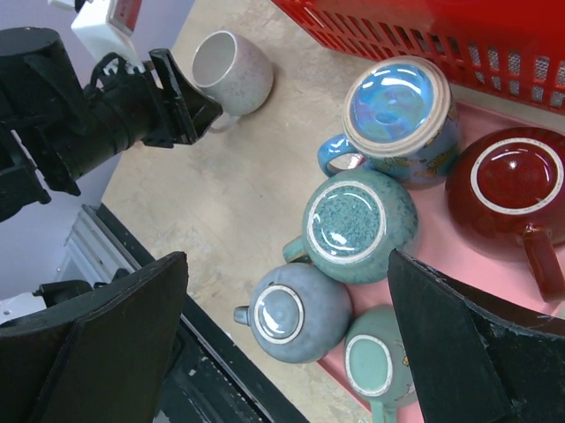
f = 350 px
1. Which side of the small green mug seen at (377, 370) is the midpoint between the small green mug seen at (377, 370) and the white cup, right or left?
left
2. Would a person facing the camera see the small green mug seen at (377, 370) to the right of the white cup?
no
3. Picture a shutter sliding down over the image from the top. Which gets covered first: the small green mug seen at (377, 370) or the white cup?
the white cup
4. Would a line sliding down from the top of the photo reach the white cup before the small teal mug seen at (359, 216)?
yes
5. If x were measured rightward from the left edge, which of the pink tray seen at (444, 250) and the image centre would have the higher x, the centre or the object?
the object
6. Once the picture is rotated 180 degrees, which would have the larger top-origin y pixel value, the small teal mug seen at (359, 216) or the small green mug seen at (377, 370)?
the small teal mug
